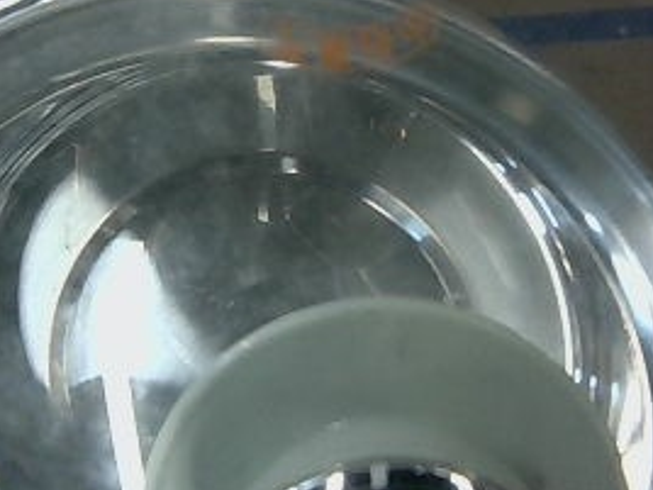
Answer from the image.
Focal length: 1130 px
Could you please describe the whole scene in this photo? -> The photo is a close view of a clear, shiny, round object that looks like a glass or plastic bowl, with bright reflections across it. A pale grey-green rounded shape covers the lower part of the view, with something dark and shiny at the bottom edge. Small blurry orange marks show near the top, and a blue stripe crosses a brownish surface in the upper right corner.
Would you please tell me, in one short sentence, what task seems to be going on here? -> The gripper's camera seems to be close to a clear, bowl-like object, but the exact task isn't clear.
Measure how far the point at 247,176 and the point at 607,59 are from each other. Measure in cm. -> 15.3 cm
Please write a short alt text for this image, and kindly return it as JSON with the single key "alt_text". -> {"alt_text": "Close-up of a clear, reflective round object with a pale grey-green rounded shape in front of it"}
